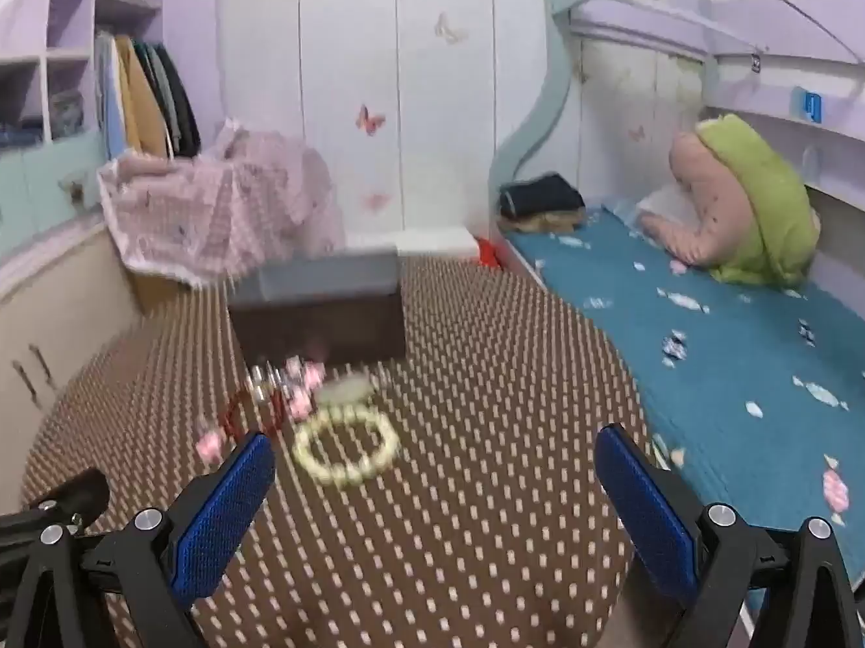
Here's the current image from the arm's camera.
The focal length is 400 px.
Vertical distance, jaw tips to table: 137 mm
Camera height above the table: 220 mm
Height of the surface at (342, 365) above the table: 27 mm
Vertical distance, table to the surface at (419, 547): 0 mm
